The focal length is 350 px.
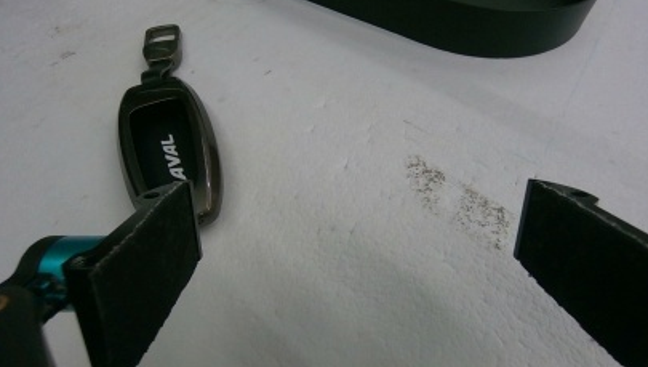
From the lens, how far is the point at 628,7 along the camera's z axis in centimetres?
24.2

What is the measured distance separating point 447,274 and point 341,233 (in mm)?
43

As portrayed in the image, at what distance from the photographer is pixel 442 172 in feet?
0.526

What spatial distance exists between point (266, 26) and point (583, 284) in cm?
21.9

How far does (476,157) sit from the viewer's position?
0.165 metres

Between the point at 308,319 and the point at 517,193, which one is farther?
the point at 517,193

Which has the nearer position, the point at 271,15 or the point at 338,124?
the point at 338,124

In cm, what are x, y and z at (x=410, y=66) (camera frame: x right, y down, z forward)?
(5.1, -6.9, 20.4)

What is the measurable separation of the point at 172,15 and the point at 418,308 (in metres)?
0.239

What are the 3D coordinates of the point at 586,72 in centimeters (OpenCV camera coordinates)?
(15.3, -6.4, 20.2)

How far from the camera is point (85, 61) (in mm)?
207

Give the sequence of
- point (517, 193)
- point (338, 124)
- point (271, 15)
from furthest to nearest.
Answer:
point (271, 15), point (338, 124), point (517, 193)

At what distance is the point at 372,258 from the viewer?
0.136 meters

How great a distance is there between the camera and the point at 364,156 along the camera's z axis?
166mm

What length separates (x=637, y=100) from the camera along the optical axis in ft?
0.619

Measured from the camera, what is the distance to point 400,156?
166 millimetres

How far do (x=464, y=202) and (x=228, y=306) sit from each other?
0.105 metres

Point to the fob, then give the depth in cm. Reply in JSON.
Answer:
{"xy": [168, 153], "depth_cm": 15.5}
